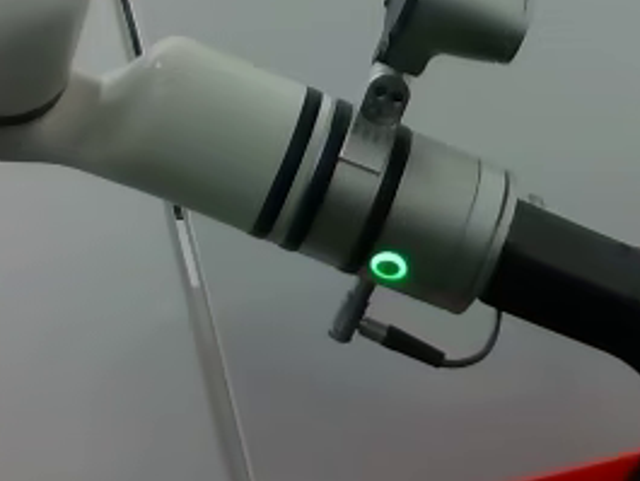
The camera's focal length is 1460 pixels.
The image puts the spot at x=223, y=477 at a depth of 29.1 in.
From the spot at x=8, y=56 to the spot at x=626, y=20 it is 16.4 in.
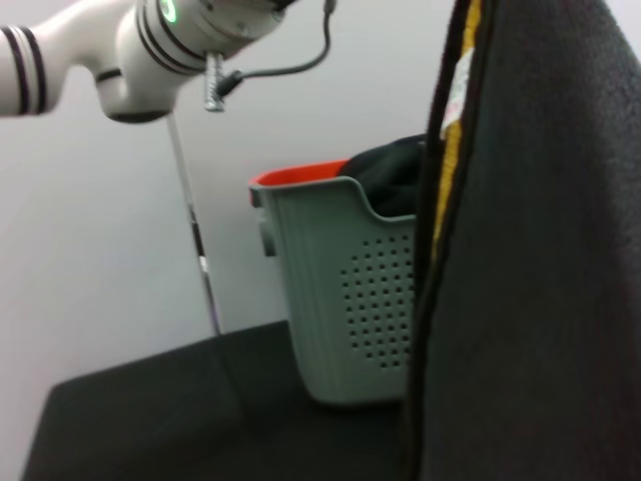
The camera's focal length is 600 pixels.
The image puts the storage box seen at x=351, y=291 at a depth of 18.8 in.
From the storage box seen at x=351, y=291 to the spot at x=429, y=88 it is 16.2 in.
